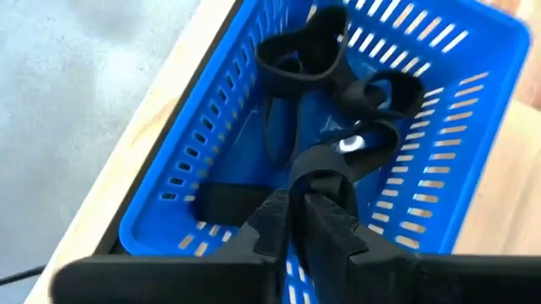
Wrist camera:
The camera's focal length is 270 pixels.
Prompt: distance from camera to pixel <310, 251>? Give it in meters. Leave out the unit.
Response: 0.087

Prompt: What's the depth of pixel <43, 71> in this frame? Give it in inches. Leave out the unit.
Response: 38.8

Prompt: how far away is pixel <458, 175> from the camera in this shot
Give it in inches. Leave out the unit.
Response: 4.3

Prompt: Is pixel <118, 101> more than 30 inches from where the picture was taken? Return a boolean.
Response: true

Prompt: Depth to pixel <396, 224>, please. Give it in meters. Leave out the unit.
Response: 0.129

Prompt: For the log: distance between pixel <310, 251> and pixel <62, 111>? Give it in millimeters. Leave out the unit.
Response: 1172

